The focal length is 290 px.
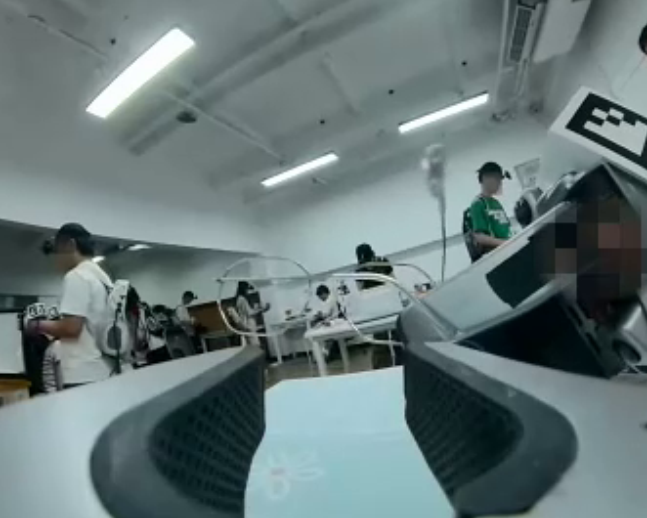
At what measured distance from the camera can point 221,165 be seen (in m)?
4.386

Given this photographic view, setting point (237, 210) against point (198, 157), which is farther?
point (237, 210)

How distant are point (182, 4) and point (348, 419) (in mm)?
3164

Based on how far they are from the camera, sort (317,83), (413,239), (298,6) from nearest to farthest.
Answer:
1. (298,6)
2. (317,83)
3. (413,239)

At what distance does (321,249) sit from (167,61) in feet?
12.370

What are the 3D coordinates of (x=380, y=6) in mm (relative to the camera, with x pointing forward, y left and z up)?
(2120, -533, 2356)

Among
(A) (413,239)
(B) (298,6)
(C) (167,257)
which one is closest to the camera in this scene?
(B) (298,6)

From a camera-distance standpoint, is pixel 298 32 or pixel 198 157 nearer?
pixel 298 32

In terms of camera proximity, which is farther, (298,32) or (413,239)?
(413,239)

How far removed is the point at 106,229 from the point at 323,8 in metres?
3.365

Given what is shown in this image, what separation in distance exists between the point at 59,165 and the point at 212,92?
1.923 meters

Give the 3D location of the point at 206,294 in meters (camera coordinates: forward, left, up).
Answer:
(5.125, 2.073, -0.663)

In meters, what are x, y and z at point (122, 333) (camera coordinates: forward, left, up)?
(1.374, 1.027, -0.414)

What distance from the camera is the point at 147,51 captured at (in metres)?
1.522

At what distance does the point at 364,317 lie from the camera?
7.805ft

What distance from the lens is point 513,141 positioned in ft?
12.731

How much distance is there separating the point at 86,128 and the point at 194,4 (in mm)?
2030

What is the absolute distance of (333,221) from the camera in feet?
16.410

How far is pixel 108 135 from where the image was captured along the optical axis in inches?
119.49

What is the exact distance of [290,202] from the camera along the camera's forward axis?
5.321 meters

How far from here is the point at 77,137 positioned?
267.0 centimetres

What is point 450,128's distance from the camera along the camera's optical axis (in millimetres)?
4210

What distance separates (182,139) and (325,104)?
2004 millimetres
